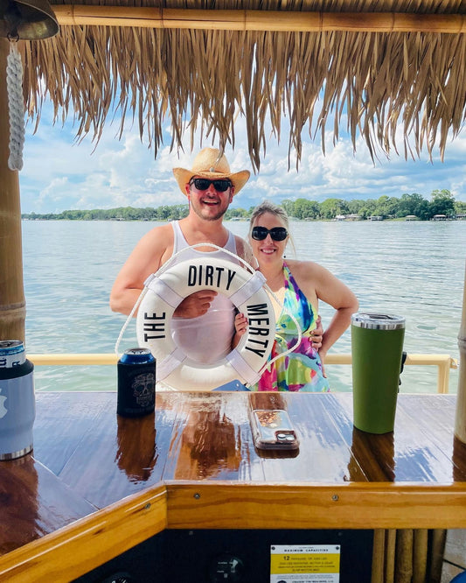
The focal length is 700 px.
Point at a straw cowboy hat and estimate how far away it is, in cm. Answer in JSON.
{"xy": [211, 170], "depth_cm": 242.8}
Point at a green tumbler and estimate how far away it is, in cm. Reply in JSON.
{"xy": [376, 369], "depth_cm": 137.8}
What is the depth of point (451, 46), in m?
1.862
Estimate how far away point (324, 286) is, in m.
2.388
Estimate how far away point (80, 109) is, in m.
2.085
